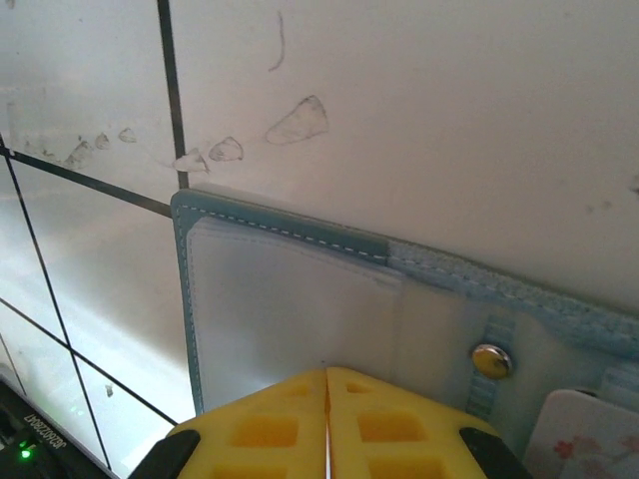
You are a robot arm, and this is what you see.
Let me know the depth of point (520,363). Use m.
Somewhere near 0.067 meters.
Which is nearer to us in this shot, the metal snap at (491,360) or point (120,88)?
the metal snap at (491,360)
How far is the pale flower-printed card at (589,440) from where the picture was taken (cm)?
Maybe 6.5 centimeters.
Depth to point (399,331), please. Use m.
Looks like 0.079 meters.
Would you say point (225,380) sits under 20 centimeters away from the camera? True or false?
True.
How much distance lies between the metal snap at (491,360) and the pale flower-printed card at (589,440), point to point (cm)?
That's roughly 1.9 centimeters.
